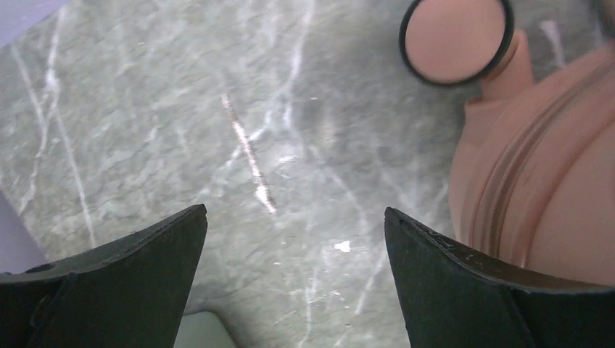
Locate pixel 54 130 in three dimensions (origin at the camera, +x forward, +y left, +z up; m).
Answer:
(0.290, 0.236, 0.043)

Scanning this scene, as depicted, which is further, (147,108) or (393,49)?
(147,108)

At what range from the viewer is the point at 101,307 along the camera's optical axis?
7.5 centimetres

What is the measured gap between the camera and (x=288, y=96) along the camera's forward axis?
237mm

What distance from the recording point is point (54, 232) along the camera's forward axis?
1.083 feet

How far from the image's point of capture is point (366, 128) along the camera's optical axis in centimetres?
23.3

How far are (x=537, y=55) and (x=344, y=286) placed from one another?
0.22 metres

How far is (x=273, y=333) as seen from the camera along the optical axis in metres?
0.31

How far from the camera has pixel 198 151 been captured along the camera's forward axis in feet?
0.87

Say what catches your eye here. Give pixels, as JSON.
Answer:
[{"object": "wheel", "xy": [455, 38]}]

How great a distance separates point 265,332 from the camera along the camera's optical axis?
0.31 metres

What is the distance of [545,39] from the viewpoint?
0.19 meters

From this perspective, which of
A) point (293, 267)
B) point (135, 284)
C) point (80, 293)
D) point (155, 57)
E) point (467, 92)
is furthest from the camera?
point (293, 267)

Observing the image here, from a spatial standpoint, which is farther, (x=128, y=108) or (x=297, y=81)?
(x=128, y=108)

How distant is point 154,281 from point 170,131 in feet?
0.63

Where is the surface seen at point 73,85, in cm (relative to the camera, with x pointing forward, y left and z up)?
(27.1, 20.4, 8.0)

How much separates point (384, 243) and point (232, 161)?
0.14 meters

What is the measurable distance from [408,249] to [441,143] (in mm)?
135
